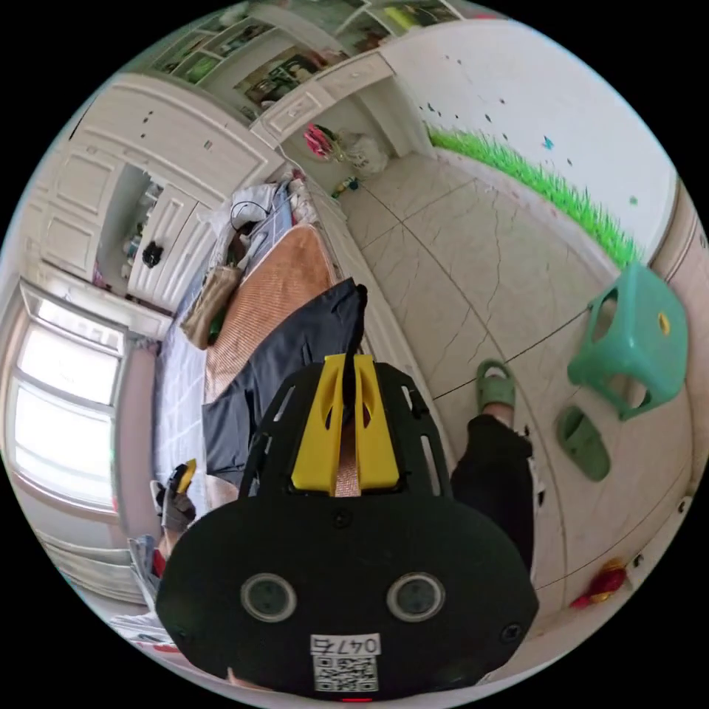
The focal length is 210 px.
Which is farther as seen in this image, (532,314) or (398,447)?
(532,314)

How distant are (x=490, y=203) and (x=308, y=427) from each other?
1193mm

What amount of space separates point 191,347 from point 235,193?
0.850 m

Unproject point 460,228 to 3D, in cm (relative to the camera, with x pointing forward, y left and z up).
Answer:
(75.8, -46.5, 59.3)

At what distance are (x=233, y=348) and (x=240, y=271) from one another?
32.5cm

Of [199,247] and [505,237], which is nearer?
[505,237]

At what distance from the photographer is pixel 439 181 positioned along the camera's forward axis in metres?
0.891

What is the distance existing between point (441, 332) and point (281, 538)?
75.1cm

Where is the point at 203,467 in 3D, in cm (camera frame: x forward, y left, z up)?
(51.1, 49.9, -34.8)

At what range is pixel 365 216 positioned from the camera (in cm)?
111.7

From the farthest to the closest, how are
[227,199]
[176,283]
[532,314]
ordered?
1. [176,283]
2. [227,199]
3. [532,314]

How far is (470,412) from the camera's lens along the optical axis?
0.583 meters

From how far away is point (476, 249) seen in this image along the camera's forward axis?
27.54 inches

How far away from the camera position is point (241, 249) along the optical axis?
0.765m

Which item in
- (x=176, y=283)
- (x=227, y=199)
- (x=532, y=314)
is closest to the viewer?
(x=532, y=314)

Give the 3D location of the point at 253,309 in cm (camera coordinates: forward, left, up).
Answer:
(53.4, 29.2, 14.5)

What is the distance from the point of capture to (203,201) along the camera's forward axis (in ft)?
2.475

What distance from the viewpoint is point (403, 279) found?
0.848m

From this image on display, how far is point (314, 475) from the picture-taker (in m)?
0.060

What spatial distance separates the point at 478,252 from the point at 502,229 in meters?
0.184

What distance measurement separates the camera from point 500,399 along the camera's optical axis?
482 mm

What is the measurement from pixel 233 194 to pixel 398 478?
1.360m
